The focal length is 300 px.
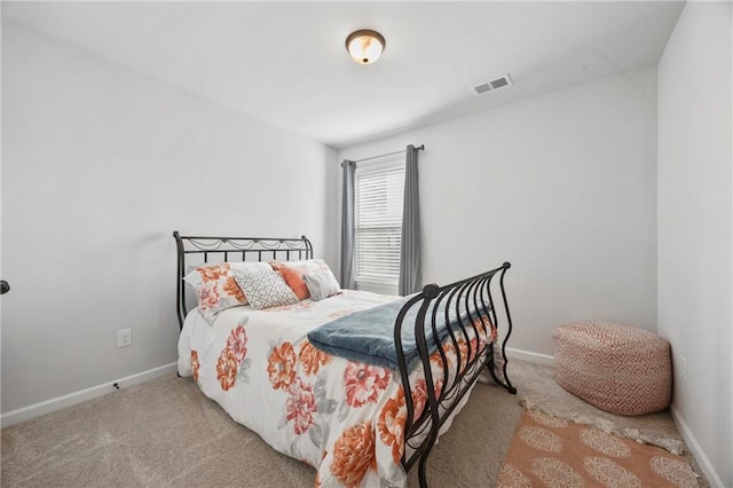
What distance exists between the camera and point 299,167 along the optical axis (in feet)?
11.9

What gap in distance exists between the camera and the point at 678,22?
1807mm

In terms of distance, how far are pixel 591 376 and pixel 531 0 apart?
7.61 feet

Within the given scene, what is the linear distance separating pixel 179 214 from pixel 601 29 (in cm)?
333

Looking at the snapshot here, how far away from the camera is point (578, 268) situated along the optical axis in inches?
99.3

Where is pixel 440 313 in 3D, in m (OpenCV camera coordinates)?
(0.43, 0.40, 1.75)

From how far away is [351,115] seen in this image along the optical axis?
10.1 ft

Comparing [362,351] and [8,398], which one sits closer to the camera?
[362,351]

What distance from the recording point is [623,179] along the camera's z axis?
2355 mm

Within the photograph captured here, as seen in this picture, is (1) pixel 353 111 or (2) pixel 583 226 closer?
(2) pixel 583 226

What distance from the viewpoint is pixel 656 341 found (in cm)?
189

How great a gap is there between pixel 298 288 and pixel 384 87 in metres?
1.85

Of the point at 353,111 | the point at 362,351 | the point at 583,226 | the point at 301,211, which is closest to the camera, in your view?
the point at 362,351

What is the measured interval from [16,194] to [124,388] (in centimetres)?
146

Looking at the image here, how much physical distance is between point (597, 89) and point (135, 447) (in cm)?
398

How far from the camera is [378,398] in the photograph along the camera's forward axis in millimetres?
1129

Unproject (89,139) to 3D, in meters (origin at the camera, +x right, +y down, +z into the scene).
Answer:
(-1.92, -0.73, 2.09)

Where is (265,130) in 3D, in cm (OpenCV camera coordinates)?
(-109, -123, 323)

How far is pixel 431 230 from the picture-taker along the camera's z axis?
333 centimetres

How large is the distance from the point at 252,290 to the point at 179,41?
1.75m

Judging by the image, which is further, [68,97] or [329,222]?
[329,222]

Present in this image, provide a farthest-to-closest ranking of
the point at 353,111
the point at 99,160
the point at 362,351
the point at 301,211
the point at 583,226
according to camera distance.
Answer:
1. the point at 301,211
2. the point at 353,111
3. the point at 583,226
4. the point at 99,160
5. the point at 362,351

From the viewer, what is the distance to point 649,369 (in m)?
1.83
